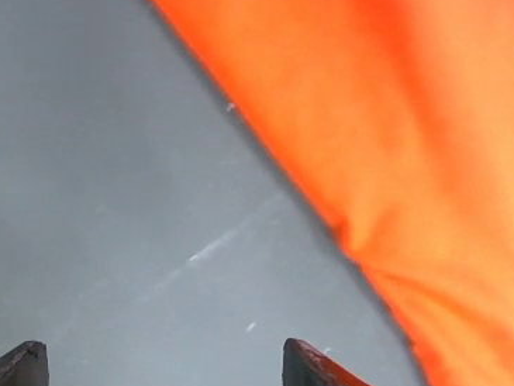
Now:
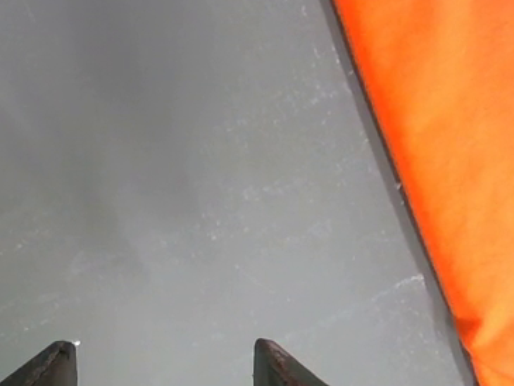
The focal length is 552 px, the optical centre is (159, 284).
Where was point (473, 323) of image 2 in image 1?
[342, 225]
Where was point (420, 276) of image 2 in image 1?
[281, 193]
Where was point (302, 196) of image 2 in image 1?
[142, 130]
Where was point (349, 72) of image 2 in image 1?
[150, 7]
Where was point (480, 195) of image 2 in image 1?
[305, 96]
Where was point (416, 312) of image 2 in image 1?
[294, 231]
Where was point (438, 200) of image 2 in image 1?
[265, 108]
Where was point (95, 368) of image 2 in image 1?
out of view
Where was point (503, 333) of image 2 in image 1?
[375, 231]
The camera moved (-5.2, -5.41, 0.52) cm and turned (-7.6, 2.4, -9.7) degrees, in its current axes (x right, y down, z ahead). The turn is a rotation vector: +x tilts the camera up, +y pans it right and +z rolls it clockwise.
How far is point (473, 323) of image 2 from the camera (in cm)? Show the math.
Match in image 1: (342, 225)
Lens distortion: small
Corrected for the turn = (342, 225) rotated by (7.6, -2.4, 9.7) degrees = (334, 181)
Shift in y = 181 − 323 = -142 px
Pixels from centre = 181 − 284 = -103 px
Depth = (focal length × move down − pixels from centre × move ahead) / shift = (552 × (-5.41) − (-103) × 0.52) / (-142) = (-2986.32 − (-53.56)) / (-142) = -2932.76 / (-142) = 20.7 cm
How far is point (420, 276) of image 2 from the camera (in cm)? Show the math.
Match in image 1: (281, 193)
Lens distortion: small
Corrected for the turn = (281, 193) rotated by (7.6, -2.4, 9.7) degrees = (280, 138)
Shift in x = 280 − 420 = -140 px
Pixels from centre = 280 − 159 = 121 px
Depth = (focal length × move right − pixels from centre × move ahead) / shift = (552 × (-5.2) − 121 × 0.52) / (-140) = (-2870.4 − 62.92) / (-140) = -2933.32 / (-140) = 21.0 cm
